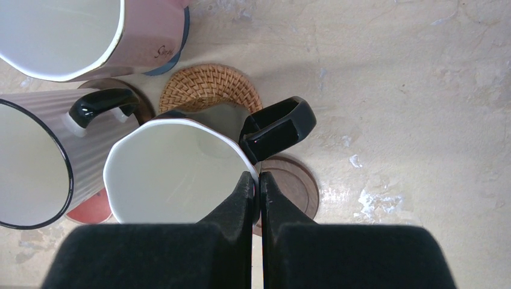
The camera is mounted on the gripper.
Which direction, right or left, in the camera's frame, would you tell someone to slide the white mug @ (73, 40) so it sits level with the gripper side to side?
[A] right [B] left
A
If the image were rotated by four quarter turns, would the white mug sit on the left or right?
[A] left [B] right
A
